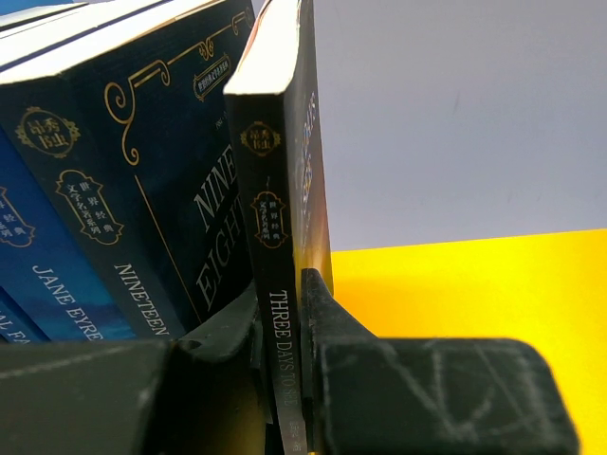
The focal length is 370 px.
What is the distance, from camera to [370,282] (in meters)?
0.30

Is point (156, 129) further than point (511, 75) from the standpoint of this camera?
No

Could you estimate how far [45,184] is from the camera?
0.07m

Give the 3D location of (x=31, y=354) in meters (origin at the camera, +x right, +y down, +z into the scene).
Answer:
(-0.025, 0.011, 0.033)

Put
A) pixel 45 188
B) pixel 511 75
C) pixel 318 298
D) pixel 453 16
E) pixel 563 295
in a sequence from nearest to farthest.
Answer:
1. pixel 45 188
2. pixel 318 298
3. pixel 563 295
4. pixel 453 16
5. pixel 511 75

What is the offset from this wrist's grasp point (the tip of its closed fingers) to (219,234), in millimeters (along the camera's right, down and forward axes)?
(-25, -16, -19)

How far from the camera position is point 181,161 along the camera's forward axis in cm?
10.6

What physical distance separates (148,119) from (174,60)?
0.03 meters

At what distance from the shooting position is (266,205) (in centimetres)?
7.0

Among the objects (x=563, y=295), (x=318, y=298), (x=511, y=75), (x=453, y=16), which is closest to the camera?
(x=318, y=298)

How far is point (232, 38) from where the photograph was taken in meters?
0.15

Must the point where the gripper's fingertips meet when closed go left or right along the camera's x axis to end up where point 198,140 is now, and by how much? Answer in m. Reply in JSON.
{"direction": "left", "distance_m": 0.028}

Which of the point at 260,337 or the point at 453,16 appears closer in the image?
the point at 260,337

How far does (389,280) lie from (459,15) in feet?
1.00

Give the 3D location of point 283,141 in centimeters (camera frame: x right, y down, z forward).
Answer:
(-0.4, -1.5, 6.2)

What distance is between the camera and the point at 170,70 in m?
0.10

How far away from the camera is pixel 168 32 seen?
0.10 m

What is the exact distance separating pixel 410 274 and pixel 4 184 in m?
0.28

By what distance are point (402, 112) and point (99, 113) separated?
43.8 cm

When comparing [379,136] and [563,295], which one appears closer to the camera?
[563,295]

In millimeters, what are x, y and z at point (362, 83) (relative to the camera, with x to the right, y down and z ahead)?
(67, -176, 437)

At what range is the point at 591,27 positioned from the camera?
40.6 cm

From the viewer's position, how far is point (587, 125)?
1.567 feet

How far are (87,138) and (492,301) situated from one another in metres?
0.28

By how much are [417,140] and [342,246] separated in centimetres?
20.0

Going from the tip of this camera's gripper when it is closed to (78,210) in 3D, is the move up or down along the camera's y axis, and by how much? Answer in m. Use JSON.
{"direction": "up", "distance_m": 0.021}

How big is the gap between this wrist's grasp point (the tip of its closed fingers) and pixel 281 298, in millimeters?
65
